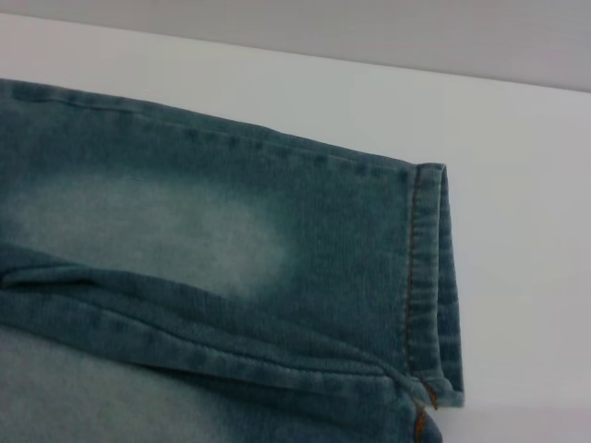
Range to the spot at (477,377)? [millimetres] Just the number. 280
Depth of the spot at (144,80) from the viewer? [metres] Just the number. 0.418
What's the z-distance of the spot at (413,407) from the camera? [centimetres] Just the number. 25.2
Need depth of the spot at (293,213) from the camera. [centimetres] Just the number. 33.7
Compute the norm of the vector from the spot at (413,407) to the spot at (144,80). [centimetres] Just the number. 30.2
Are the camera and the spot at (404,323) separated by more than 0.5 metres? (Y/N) N
